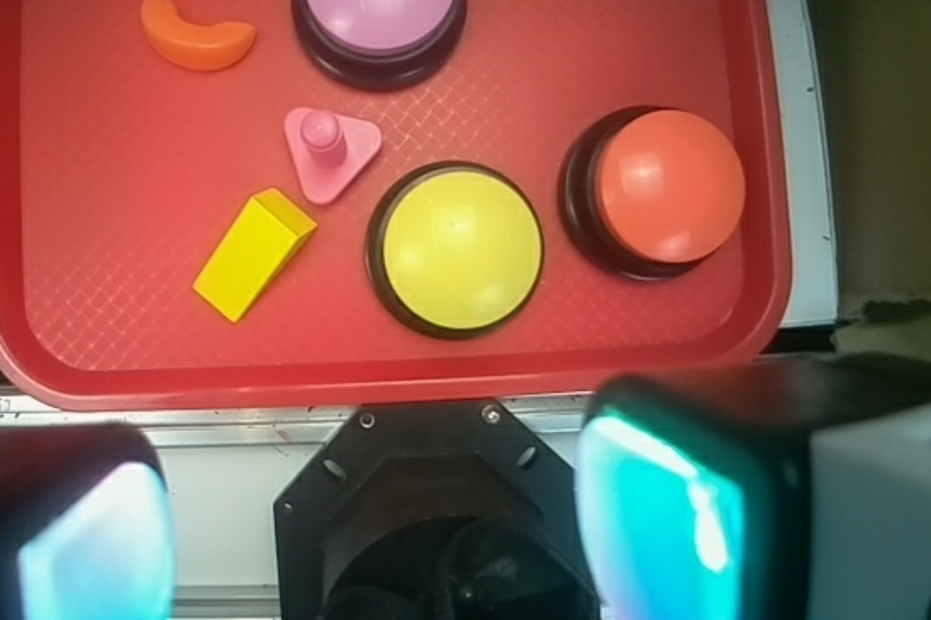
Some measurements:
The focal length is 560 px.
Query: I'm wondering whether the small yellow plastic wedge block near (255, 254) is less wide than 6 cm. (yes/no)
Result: Yes
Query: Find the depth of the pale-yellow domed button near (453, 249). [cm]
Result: About 24.4 cm
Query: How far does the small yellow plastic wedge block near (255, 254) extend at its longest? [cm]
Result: About 6.3 cm
